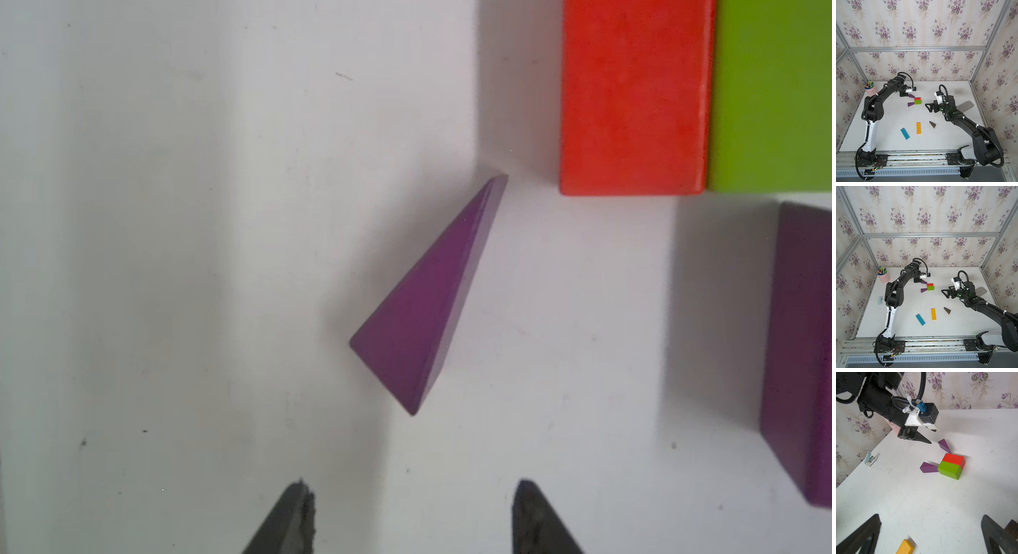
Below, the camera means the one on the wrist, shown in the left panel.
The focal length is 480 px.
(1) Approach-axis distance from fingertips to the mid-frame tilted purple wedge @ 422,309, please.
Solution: 3.9 centimetres
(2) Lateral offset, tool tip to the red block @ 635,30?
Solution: Right 4.6 centimetres
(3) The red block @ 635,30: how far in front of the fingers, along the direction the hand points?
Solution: 4.4 centimetres
